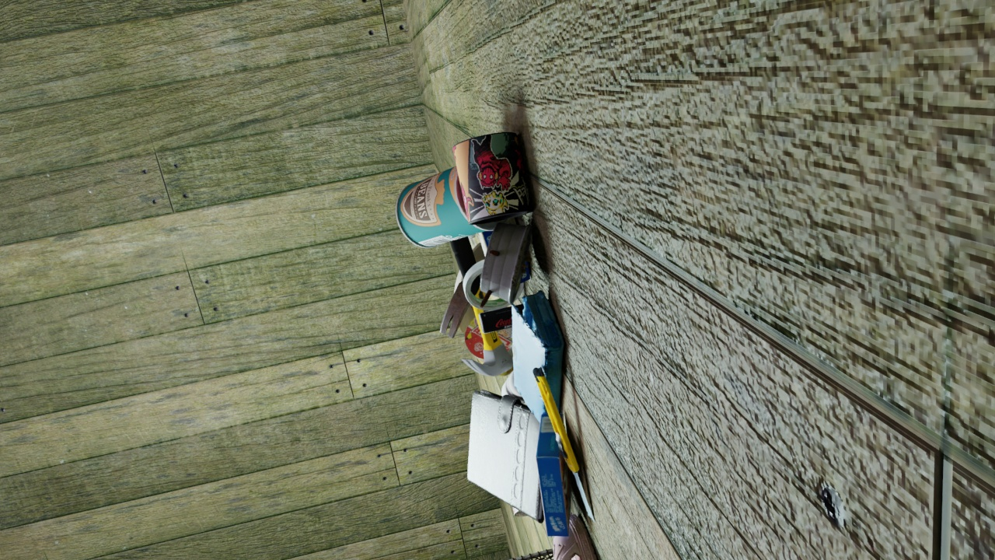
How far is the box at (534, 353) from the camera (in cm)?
96.8
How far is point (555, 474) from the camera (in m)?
0.97
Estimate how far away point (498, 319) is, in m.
1.05
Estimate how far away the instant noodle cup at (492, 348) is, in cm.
134.6
